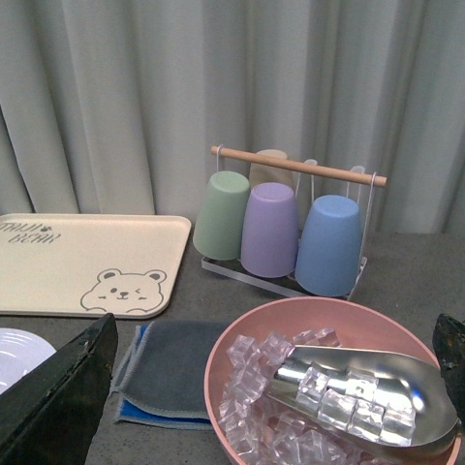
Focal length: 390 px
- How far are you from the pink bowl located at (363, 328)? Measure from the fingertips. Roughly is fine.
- 12in.
